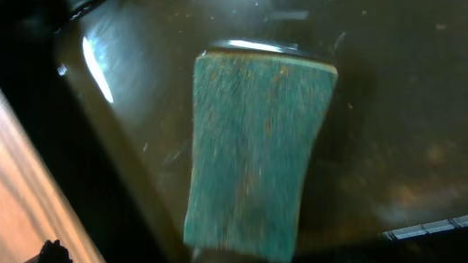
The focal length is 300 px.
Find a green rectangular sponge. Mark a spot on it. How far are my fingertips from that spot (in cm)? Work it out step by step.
Where the fingertips would meet: pixel (198, 261), depth ≈ 9.5 cm
Green rectangular sponge: pixel (260, 157), depth ≈ 13.5 cm
Forward = object depth − fingertip depth = 13.5 − 9.5 = 4.0 cm
Right of the fingertips ≈ 2.8 cm
Down from the fingertips ≈ -3.4 cm
Total distance = √(forward² + right² + down²) = √(4.0² + 2.8² + (-3.4)²) = 5.9 cm
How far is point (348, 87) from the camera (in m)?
0.141
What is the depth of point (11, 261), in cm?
25.1
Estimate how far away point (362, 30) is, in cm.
13.2
